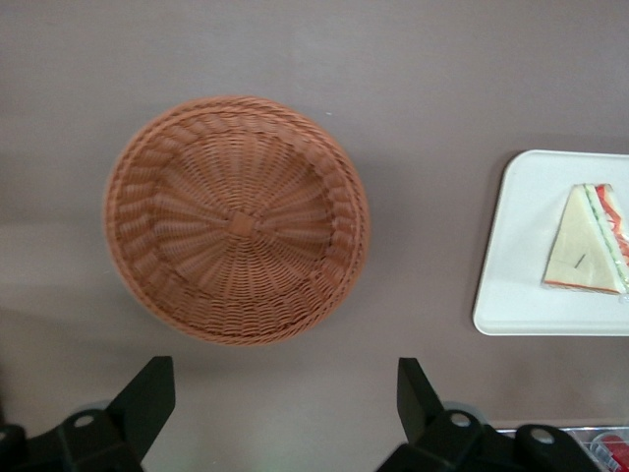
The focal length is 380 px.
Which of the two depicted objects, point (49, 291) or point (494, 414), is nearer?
point (49, 291)

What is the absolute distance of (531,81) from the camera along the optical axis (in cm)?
44.8

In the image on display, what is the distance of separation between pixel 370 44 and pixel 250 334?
370 millimetres

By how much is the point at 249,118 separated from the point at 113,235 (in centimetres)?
19.6

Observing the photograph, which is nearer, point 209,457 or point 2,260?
point 2,260

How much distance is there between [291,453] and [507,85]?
0.617m

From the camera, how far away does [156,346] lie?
533 mm

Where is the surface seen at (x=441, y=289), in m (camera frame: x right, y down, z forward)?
(0.175, 0.068, 0.534)

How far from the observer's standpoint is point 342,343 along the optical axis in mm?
553

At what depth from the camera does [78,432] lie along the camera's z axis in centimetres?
9.9

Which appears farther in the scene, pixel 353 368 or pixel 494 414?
pixel 494 414

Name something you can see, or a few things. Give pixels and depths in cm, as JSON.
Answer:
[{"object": "sandwich", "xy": [591, 241], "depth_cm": 46.2}, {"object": "cream tray", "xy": [511, 275], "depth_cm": 53.3}, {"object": "reddish-brown wicker basket", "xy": [236, 221], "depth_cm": 46.5}]

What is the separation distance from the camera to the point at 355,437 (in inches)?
24.23

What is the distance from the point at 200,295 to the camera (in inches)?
19.33

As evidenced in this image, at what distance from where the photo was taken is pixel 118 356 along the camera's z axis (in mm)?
533

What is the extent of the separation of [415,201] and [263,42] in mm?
258

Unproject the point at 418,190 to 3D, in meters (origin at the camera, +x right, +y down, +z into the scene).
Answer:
(0.128, -0.065, 0.483)

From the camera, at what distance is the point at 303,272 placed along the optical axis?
0.493m
